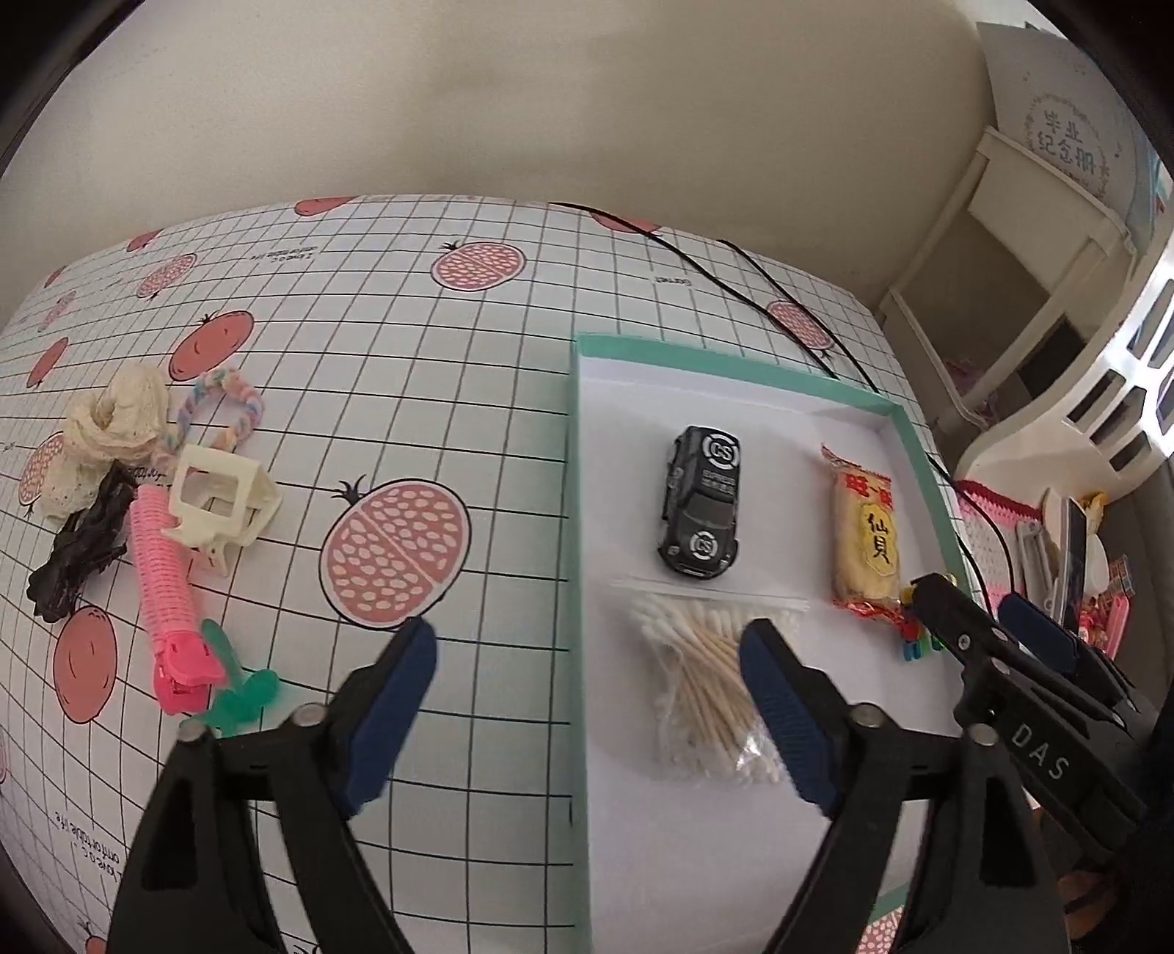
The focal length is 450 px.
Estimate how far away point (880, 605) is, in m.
0.18
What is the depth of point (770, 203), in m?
0.39
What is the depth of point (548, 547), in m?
0.19
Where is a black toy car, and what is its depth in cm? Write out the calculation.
Location: (698, 511)
Edge pixels: (664, 499), (737, 505)
Size in pixels = √((737 - 664)² + (505 - 499)²) = 73 px
Physical size ≈ 3.2 cm
Depth = focal length × physical size / size in pixels = 450 × 3.2 / 73 = 19.7 cm
